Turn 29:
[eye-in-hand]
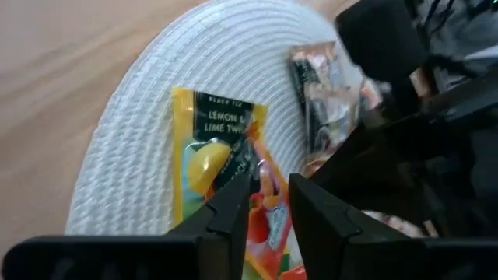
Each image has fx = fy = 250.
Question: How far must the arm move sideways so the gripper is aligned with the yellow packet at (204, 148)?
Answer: 3.5 centimetres to the left

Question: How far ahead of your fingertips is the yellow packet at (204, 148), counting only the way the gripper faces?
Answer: Approximately 2.9 centimetres

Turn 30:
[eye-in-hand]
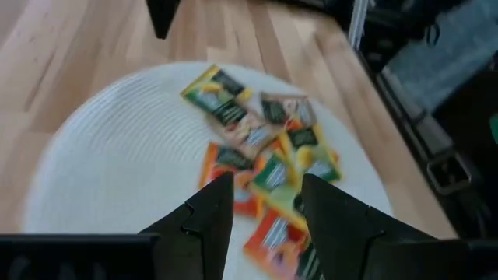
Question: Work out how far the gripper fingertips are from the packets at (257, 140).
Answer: Approximately 18.7 centimetres

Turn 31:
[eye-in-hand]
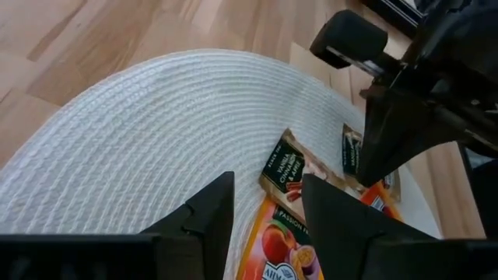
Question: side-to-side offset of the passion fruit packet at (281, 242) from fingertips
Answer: 1.1 centimetres to the right

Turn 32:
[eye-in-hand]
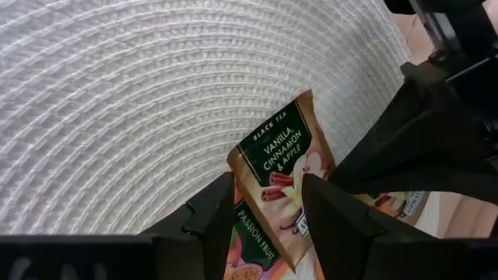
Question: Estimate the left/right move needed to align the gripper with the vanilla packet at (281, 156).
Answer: 0.6 centimetres to the right

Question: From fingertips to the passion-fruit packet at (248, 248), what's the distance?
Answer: Approximately 4.1 centimetres

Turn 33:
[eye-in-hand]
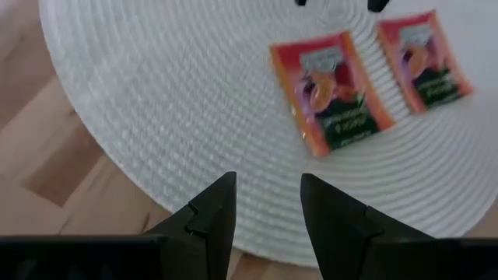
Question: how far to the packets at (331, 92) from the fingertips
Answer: Approximately 9.2 centimetres

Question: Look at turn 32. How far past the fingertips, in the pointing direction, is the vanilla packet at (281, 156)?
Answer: Approximately 2.6 centimetres

